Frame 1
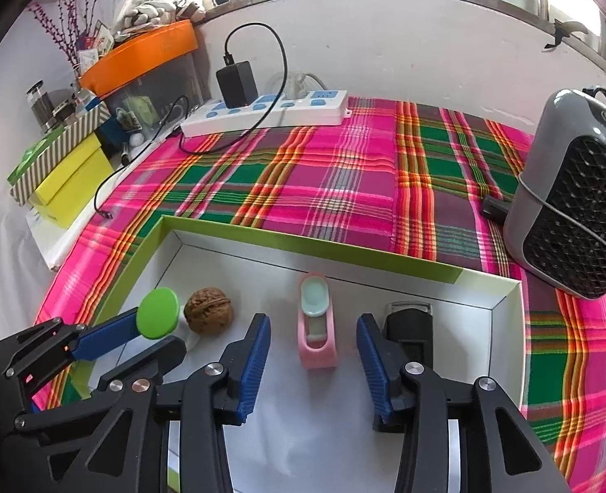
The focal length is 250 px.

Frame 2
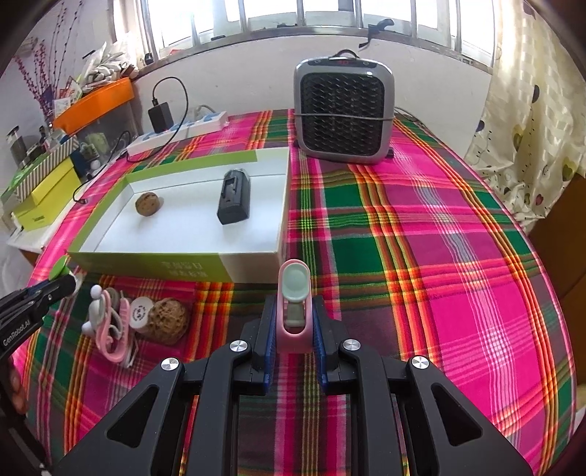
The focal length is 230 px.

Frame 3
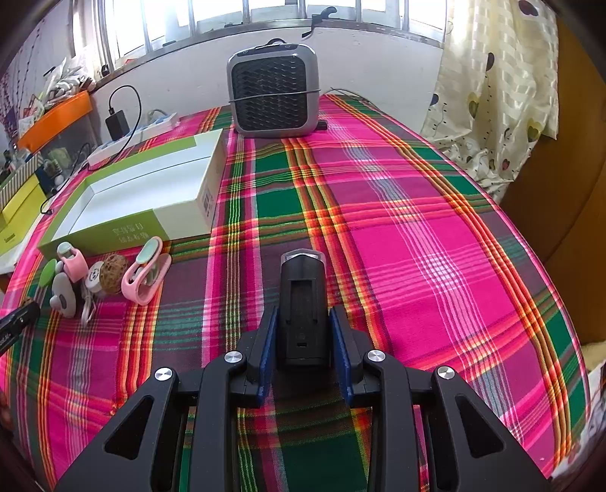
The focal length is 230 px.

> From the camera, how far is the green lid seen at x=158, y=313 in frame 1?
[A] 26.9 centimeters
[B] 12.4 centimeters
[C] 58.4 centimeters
B
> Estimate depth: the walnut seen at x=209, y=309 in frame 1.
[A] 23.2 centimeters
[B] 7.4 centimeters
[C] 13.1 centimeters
C
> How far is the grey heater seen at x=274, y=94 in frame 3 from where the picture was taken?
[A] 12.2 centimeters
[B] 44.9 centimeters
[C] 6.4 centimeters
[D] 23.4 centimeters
D
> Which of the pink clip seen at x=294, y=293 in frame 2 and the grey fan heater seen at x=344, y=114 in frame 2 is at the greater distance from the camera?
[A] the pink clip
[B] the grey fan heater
B
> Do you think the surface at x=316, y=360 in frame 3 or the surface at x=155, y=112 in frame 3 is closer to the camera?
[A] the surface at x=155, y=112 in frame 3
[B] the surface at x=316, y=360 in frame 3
B
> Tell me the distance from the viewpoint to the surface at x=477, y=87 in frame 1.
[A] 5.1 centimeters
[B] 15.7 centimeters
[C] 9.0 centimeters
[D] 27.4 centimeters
D
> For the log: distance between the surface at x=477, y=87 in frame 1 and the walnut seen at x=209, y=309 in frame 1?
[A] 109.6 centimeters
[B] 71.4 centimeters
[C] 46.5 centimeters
C
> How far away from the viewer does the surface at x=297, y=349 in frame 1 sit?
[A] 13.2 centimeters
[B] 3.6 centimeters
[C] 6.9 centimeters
A
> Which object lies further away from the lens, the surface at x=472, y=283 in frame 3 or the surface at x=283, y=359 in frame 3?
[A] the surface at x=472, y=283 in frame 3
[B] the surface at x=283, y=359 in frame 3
A
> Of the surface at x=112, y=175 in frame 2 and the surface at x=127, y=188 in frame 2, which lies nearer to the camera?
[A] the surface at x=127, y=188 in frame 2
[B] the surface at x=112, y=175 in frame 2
A
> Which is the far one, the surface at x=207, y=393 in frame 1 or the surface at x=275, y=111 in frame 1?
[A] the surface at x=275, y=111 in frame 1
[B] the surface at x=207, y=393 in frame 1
A
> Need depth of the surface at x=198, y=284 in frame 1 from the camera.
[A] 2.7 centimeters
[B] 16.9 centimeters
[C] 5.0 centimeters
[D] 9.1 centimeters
B
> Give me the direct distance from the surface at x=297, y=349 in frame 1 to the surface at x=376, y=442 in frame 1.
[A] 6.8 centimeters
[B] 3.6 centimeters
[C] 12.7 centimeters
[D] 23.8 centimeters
A
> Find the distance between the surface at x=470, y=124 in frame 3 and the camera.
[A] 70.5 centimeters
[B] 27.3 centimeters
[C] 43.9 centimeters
C
